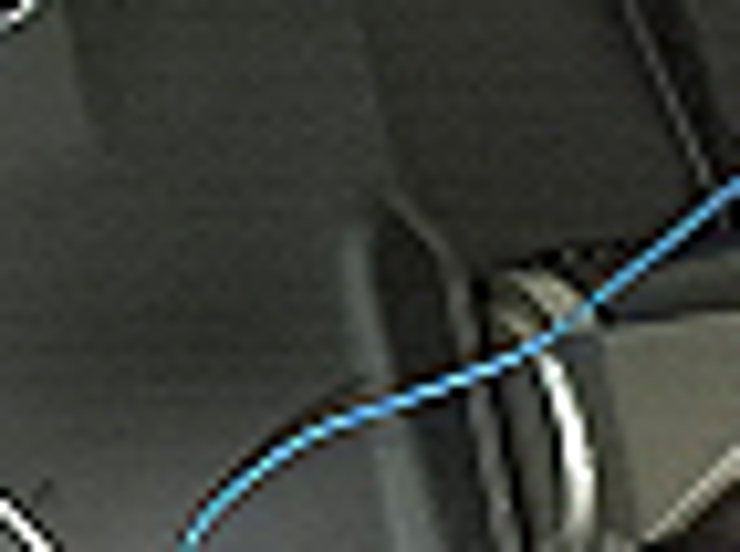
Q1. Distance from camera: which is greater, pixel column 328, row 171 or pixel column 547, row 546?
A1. Pixel column 328, row 171

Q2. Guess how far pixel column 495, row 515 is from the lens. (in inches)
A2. 15.1 inches

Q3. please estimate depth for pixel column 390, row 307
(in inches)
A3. 16.6 inches

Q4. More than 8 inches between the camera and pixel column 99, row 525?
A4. Yes

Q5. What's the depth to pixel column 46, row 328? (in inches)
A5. 15.8 inches

